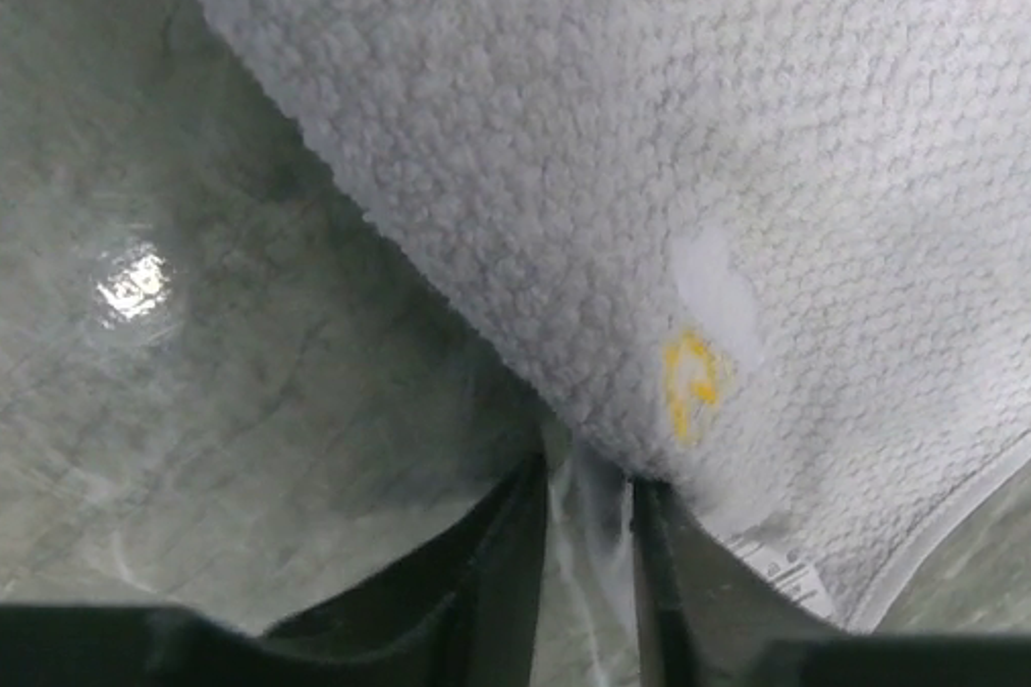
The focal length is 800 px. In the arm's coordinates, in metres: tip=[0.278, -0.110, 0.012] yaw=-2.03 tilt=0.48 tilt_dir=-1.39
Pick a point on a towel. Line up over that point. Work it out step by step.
Towel: at (818, 190)
Where the gripper would land: (582, 470)
Offset right in the image ≈ 0.044 m
Offset up in the image ≈ 0.049 m
Image right, in the arm's axes = (cos(yaw), sin(yaw)) = (cos(-2.03), sin(-2.03)) = (-0.443, -0.896)
Image up, in the arm's axes = (-sin(yaw), cos(yaw)) = (0.896, -0.443)
Move = offset right × image right + offset up × image up = 0.044 × (-0.443, -0.896) + 0.049 × (0.896, -0.443) = (0.024, -0.061) m
New position = tip + move = (0.278, -0.110) + (0.024, -0.061) = (0.302, -0.171) m
Distance to move = √(0.024² + (-0.061)²) = 0.066 m
Lined up already (within 0.02 m)? 0.066 ≥ 0.02, so no
